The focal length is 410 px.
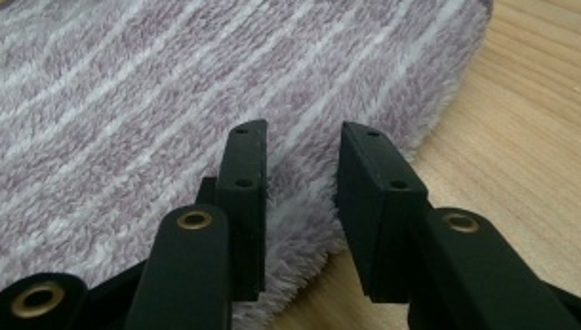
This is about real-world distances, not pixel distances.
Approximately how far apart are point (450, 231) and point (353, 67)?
58mm

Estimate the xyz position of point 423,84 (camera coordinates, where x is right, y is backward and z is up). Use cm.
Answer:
(3.3, -10.5, 2.0)

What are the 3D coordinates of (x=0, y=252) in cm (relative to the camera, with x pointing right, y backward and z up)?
(-7.0, -9.7, -2.1)

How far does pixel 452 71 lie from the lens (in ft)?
0.349

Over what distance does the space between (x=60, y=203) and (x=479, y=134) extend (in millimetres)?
117

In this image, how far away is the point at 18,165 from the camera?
0.120 m

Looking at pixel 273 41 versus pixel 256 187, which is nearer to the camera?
pixel 256 187

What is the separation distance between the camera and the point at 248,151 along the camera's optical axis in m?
0.084

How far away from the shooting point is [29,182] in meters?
0.117

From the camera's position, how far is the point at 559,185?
115 mm

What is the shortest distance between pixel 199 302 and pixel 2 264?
0.072 m

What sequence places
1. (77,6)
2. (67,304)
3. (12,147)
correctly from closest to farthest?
(67,304), (12,147), (77,6)

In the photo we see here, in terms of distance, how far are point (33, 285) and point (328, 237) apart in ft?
0.194

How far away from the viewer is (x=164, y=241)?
0.205ft

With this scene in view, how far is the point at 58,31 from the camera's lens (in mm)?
144

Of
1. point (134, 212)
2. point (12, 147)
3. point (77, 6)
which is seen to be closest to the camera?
point (134, 212)

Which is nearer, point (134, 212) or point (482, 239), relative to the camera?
point (482, 239)

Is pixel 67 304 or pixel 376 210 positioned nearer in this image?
pixel 67 304

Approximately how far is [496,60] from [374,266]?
0.093 metres

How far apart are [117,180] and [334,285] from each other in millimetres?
62

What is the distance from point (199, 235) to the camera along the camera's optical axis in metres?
0.064

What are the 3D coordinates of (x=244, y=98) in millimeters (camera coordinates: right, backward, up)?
(-13, -115, 19)

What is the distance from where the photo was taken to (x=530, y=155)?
11.9 cm
